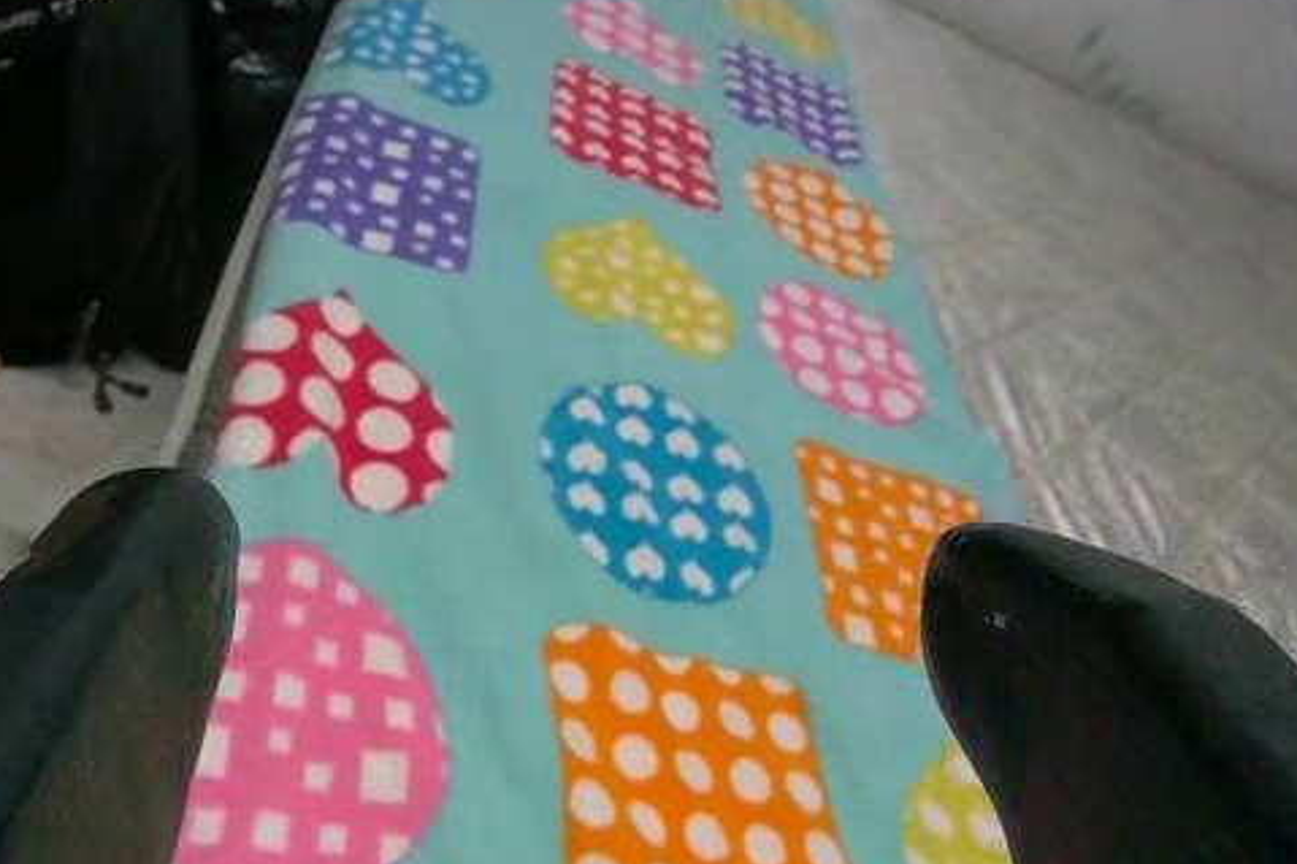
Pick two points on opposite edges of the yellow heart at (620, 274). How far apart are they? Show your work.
Physical span ≈ 11.2 cm
Endpoints: (575, 229), (701, 356)
Apparent span = √((701 - 575)² + (356 - 229)²) = 179 px
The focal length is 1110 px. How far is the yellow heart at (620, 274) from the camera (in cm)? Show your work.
Distance from the camera = focal length · physical span / apparent span = 1110 · 11.2 / 179 = 69.5 cm
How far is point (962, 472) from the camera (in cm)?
68.5
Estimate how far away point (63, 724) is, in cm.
6.5
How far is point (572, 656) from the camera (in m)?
0.466
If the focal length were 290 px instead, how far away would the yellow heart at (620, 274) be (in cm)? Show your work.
Distance from the camera = focal length · physical span / apparent span = 290 · 11.2 / 179 = 18.1 cm
